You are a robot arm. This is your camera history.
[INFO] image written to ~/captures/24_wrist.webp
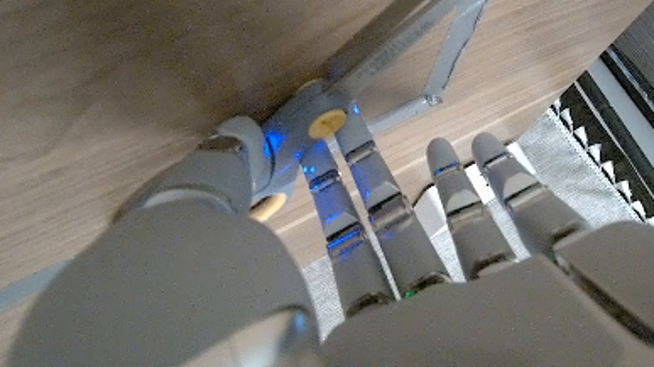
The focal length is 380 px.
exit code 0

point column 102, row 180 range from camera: 4.4 inches.
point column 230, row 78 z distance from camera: 4.0 inches.
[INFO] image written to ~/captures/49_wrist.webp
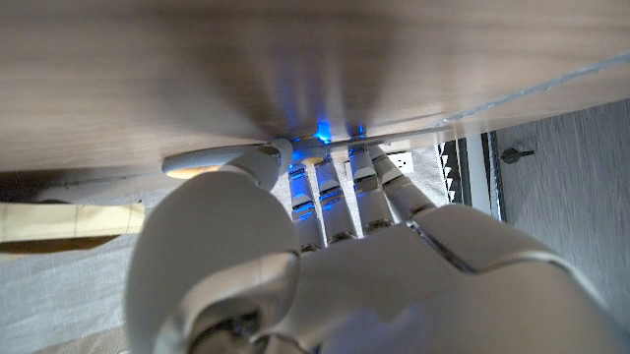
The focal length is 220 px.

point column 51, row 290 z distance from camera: 16.3 inches.
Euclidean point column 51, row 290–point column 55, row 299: 0.7 inches.
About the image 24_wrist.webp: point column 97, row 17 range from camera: 3.0 inches.
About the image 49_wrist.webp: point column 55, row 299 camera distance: 16.3 inches.
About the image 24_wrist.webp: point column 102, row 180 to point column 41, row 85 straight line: 1.3 inches.
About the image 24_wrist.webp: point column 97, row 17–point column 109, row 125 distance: 1.1 inches.
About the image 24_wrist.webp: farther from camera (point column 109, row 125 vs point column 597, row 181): Point column 597, row 181.
